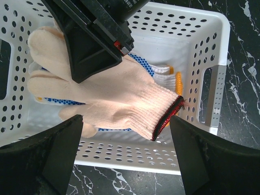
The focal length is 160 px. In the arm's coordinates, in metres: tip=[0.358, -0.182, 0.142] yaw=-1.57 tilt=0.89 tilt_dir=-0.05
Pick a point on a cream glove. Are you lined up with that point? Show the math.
Cream glove: at (122, 93)
Spot straight below the gripper: (122, 112)
Offset right in the image ≈ -0.001 m
Offset up in the image ≈ 0.027 m
Image right, in the arm's axes = (cos(yaw), sin(yaw)) = (cos(-1.57), sin(-1.57)) = (0.001, -1.000)
Image up, in the arm's axes = (-sin(yaw), cos(yaw)) = (1.000, 0.001)
Move = offset right * image right + offset up * image up = -0.001 * (0.001, -1.000) + 0.027 * (1.000, 0.001) = (0.027, 0.001) m
Target = tip + move = (0.358, -0.182) + (0.027, 0.001) = (0.385, -0.181) m
Length of the move = sqrt(0.027^2 + 0.001^2) = 0.027 m
Lined up (within 0.02 m)? 0.027 >= 0.02, so no
